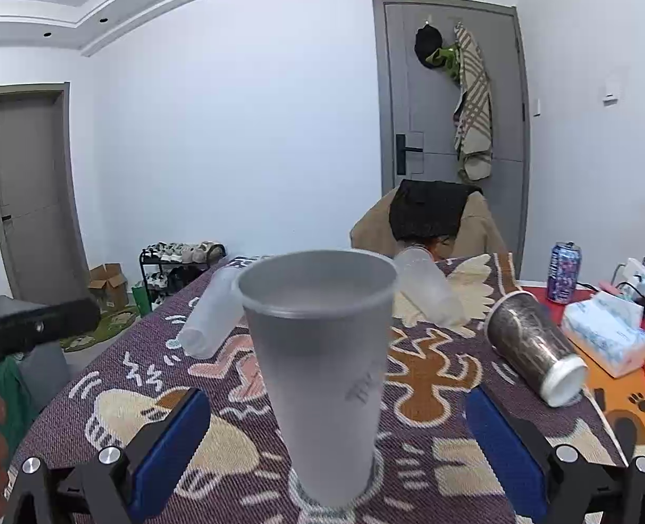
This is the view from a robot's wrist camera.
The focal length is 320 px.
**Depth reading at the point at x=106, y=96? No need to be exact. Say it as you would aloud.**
One hundred eighty-nine centimetres

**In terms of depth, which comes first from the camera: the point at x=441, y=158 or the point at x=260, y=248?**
The point at x=441, y=158

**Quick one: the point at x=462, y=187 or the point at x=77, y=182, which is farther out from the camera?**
The point at x=77, y=182

